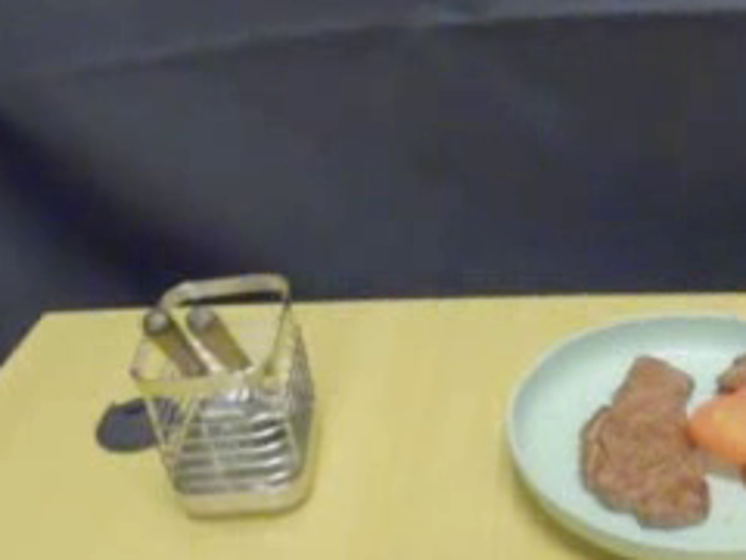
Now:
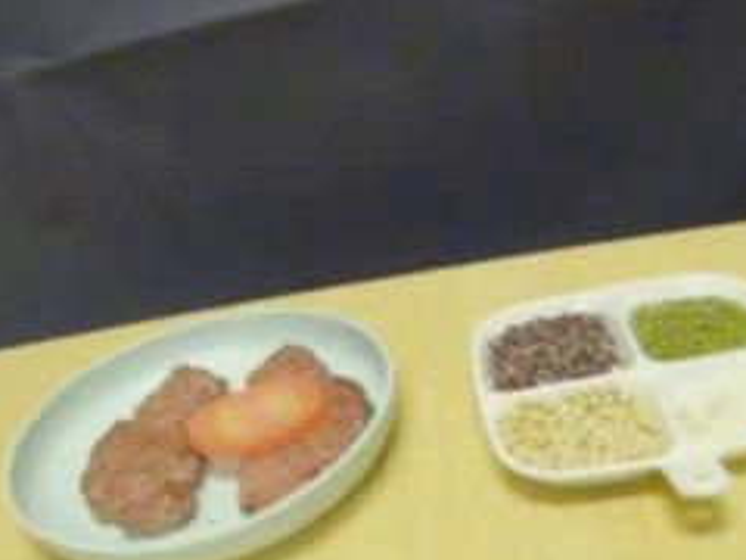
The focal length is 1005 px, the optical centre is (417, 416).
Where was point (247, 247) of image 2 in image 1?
[626, 235]
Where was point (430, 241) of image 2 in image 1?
out of view
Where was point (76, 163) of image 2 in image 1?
[482, 126]
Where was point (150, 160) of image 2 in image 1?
[560, 136]
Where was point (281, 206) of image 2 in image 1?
[675, 203]
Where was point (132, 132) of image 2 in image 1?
[548, 106]
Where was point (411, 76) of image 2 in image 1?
out of view
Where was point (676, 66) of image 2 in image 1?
out of view
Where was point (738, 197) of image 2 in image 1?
out of view
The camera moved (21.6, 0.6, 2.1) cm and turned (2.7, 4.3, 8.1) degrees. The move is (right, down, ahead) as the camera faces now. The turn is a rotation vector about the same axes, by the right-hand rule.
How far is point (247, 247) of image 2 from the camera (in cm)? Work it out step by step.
Match in image 1: (626, 235)
Lens distortion: too large to triangulate
Depth ≈ 73.9 cm
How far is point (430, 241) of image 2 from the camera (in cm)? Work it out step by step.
Match in image 1: out of view, so can't triangulate
Depth ≈ 74.4 cm
